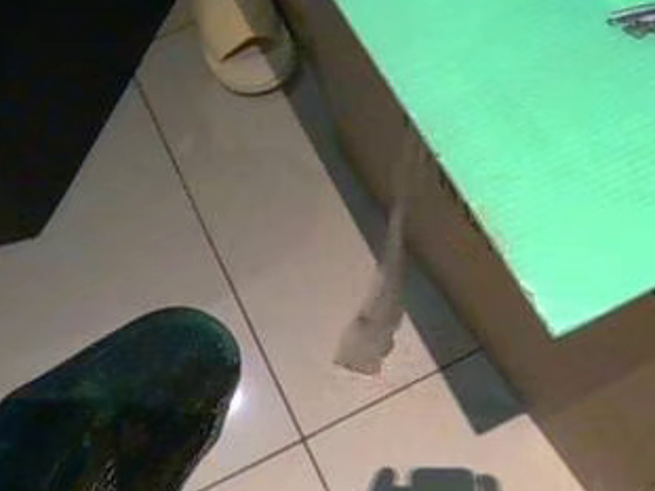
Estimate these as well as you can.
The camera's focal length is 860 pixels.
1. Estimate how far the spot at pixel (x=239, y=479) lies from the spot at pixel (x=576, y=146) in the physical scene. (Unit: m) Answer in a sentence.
Taking depth into account, the spot at pixel (x=576, y=146) and the spot at pixel (x=239, y=479) are 0.615 m apart.
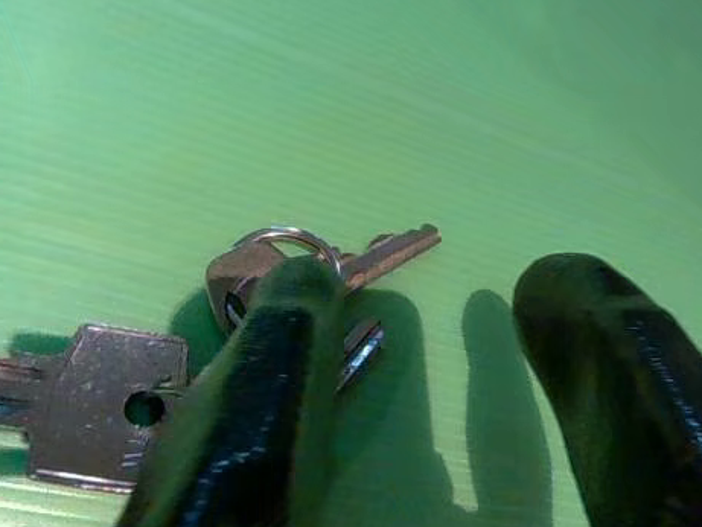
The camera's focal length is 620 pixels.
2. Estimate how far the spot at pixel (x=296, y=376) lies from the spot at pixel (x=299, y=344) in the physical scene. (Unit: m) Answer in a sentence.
Taking depth into account, the spot at pixel (x=299, y=344) and the spot at pixel (x=296, y=376) are 0.006 m apart.
